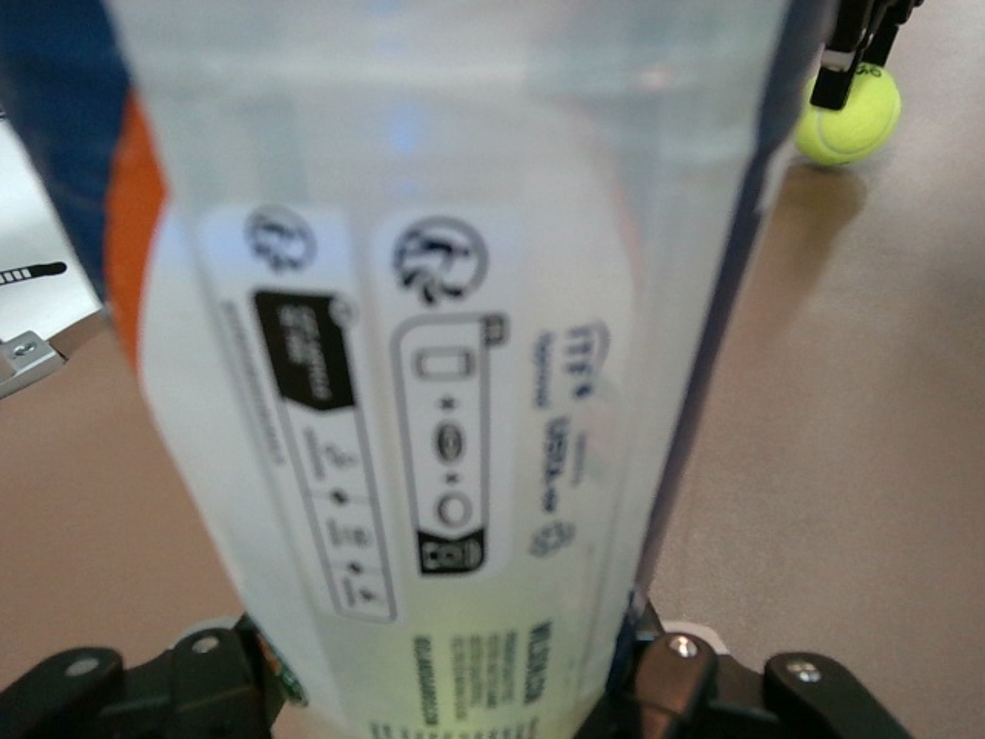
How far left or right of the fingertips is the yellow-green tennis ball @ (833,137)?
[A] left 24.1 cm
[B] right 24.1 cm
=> B
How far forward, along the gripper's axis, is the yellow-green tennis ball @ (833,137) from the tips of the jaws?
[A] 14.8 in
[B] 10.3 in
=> B
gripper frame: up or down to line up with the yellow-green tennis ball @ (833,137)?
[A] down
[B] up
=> B
